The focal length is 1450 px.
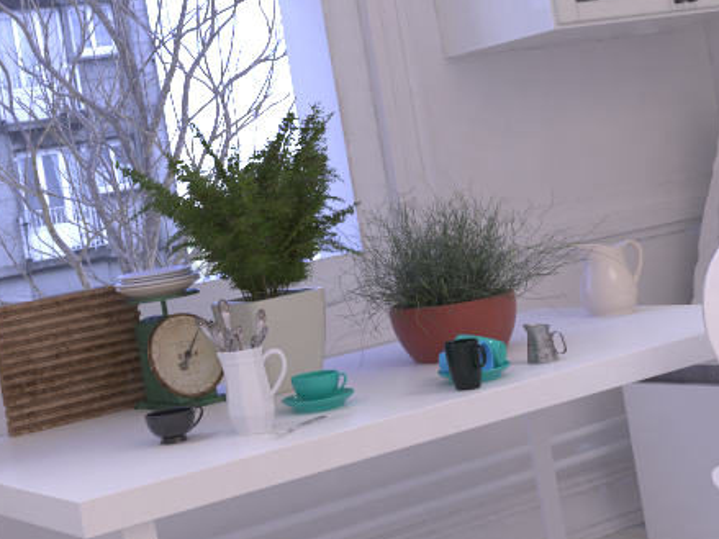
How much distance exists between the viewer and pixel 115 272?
22.2 feet

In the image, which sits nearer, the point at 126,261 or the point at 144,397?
the point at 144,397

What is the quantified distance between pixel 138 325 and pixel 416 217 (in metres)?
1.04

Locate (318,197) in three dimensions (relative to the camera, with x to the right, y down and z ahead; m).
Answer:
(-0.07, -0.13, 2.64)

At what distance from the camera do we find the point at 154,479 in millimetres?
1999

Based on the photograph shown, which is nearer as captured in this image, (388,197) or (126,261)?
(388,197)

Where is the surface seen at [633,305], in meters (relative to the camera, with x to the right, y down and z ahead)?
(0.55, 0.07, 3.06)

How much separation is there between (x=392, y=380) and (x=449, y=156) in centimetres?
115

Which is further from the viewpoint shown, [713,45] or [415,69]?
[713,45]

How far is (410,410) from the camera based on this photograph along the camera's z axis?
7.41ft

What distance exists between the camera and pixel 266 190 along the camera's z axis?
2.55 meters

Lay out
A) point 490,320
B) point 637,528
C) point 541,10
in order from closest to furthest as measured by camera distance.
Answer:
point 490,320, point 541,10, point 637,528

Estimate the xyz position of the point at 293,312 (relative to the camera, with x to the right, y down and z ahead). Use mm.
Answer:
(-119, 76, 2633)

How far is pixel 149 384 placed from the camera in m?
2.71

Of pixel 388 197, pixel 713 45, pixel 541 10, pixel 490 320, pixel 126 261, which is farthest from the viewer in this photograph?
pixel 126 261

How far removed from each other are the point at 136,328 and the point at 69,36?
13.9ft

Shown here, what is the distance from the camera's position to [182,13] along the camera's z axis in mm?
4887

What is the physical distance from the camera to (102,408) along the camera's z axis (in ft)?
8.89

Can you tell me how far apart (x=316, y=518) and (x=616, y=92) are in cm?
146

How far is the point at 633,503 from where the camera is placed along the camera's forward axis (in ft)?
12.7

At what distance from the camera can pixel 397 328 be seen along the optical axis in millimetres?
2757

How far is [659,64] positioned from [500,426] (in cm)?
113

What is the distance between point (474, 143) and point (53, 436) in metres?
1.53
